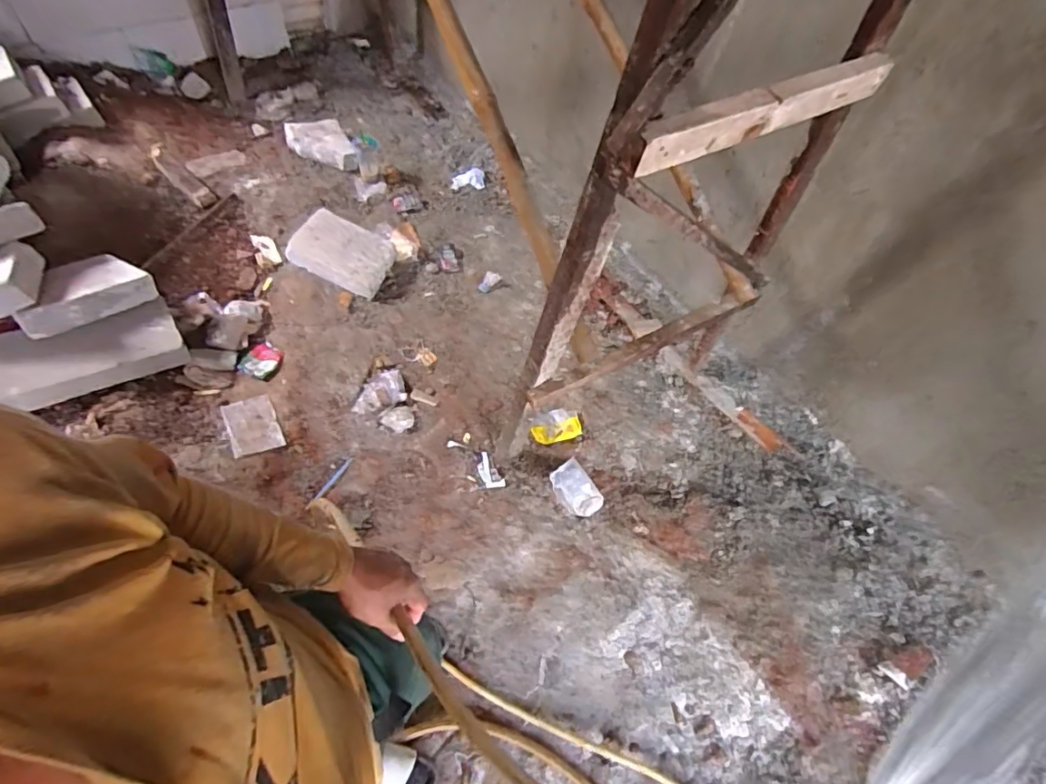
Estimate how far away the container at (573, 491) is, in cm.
144.1
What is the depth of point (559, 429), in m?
1.535
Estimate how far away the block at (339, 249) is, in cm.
174.9
